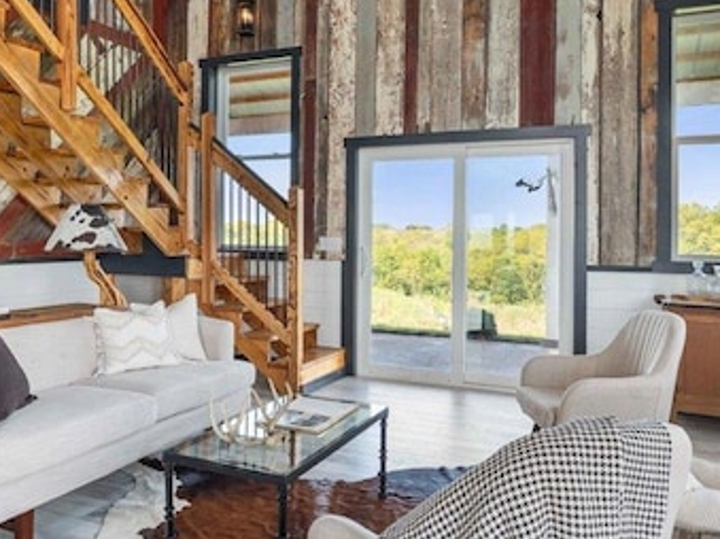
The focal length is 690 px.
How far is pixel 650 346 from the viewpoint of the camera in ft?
12.1

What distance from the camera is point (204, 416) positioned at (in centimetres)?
393

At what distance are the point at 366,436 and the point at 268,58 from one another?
3747 mm

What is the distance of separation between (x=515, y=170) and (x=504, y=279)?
90 centimetres

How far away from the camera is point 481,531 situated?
139 centimetres

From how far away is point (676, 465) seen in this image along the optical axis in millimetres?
1536

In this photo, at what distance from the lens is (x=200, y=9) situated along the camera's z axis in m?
6.64

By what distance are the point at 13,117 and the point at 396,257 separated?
3.32 m

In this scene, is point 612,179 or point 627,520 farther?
point 612,179

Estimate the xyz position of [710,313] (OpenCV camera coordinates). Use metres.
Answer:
(2.29, 0.27, 4.82)

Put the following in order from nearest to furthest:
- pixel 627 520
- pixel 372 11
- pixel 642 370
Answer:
pixel 627 520
pixel 642 370
pixel 372 11

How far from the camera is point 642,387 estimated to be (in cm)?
342

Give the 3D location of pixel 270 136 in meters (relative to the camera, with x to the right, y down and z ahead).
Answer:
(-0.88, -1.30, 6.60)

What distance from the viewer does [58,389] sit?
137 inches

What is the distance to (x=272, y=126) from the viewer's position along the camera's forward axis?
658 cm

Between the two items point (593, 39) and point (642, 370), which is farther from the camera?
point (593, 39)

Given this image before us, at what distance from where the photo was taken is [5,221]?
17.9 feet

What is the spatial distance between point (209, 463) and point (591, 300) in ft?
12.4

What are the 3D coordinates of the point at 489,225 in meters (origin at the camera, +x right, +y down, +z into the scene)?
(1.07, -0.38, 5.91)

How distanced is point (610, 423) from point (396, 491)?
2285 millimetres

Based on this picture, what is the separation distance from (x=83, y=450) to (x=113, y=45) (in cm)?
453

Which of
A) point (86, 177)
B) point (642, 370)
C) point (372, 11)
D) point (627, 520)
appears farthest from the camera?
point (372, 11)

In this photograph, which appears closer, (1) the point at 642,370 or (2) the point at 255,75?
(1) the point at 642,370
